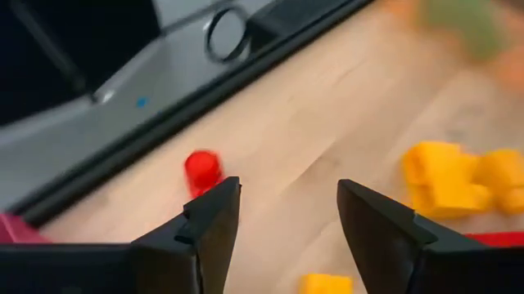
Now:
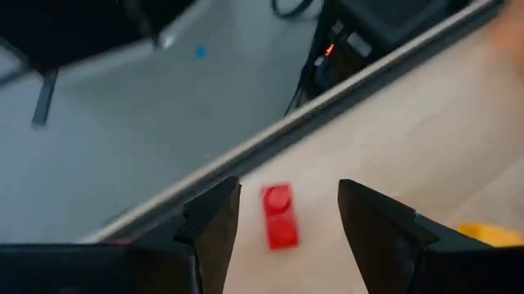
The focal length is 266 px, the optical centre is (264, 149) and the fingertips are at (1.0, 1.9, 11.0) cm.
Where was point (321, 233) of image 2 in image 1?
[257, 191]
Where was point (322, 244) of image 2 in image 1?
[261, 206]
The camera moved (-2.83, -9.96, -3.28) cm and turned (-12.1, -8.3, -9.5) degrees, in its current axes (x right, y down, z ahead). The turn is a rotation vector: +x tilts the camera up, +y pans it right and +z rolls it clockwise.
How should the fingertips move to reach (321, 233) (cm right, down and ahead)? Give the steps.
Same point in image 1: (257, 191)
Lens distortion: small
Corrected for the turn = (257, 191) rotated by (12.1, 8.3, 9.5) degrees = (293, 136)
Disparity in y = 136 - 233 = -97 px
Pixels from centre = 136 - 149 = -13 px
Depth = (focal length * move down - pixels from centre * move ahead) / disparity = (266 * (-9.96) - (-13) * (-3.28)) / (-97) = (-2649.36 - 42.64) / (-97) = -2692 / (-97) = 27.8 cm
Right of the camera = (x - centre x) * depth / focal length = (321 - 264) * 27.8 / 266 = 6.0 cm
Down from the camera = (y - centre y) * depth / focal length = (233 - 149) * 27.8 / 266 = 8.8 cm
From the fingertips = (right, down, depth) - fingertips = (6.0, 8.8, 27.8) - (1.0, 1.9, 11.0) = (5.0, 6.9, 16.8) cm
Between the fingers? no
